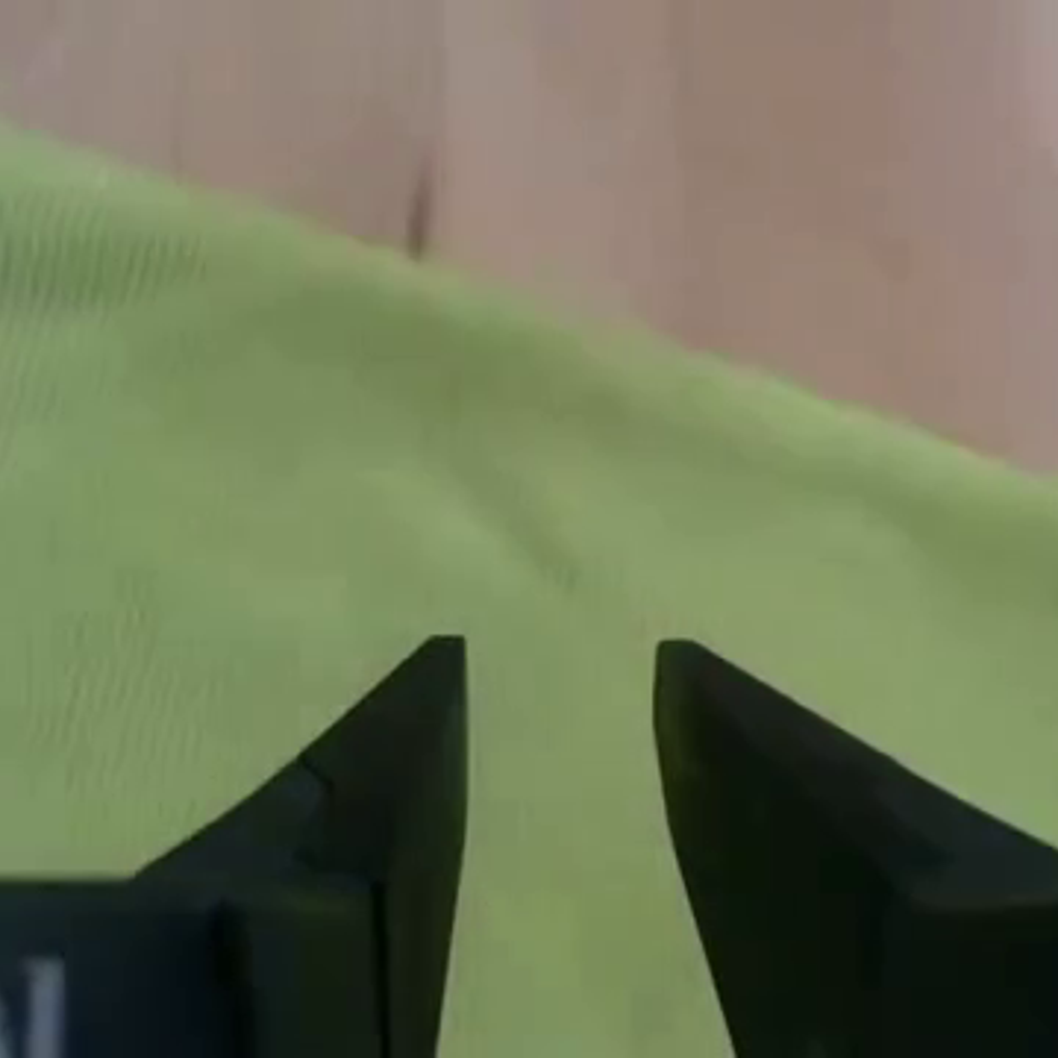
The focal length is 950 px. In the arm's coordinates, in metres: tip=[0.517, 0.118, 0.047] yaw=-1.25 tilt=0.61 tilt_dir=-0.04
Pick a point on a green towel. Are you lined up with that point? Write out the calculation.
Green towel: pixel (48, 456)
Where the gripper would land, going straight down: (472, 705)
Offset right in the image ≈ -0.069 m
Offset up in the image ≈ 0.038 m
Image right, in the arm's axes = (cos(yaw), sin(yaw)) = (cos(-1.25), sin(-1.25)) = (0.315, -0.949)
Image up, in the arm's axes = (-sin(yaw), cos(yaw)) = (0.949, 0.315)
Move = offset right × image right + offset up × image up = -0.069 × (0.315, -0.949) + 0.038 × (0.949, 0.315) = (0.014, 0.077) m
Target = tip + move = (0.517, 0.118) + (0.014, 0.077) = (0.531, 0.195) m
Distance to move = √(0.014² + 0.077²) = 0.078 m
Lined up (within 0.02 m)? 0.078 ≥ 0.02, so no
